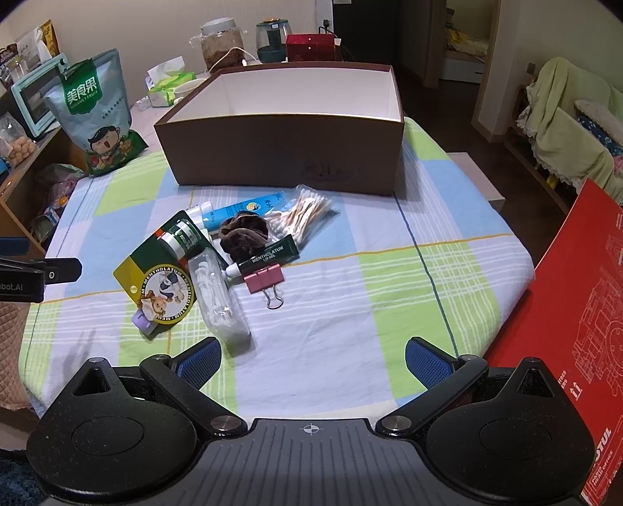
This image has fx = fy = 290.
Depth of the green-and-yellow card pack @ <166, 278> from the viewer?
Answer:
Close to 29.1 centimetres.
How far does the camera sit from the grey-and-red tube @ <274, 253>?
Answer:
I don't see a grey-and-red tube.
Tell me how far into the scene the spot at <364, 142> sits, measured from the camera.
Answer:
Close to 32.1 centimetres.
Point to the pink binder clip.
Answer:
<265, 282>
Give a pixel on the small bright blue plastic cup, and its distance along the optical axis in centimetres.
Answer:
I'd need a view that shows the small bright blue plastic cup, and this one doesn't.
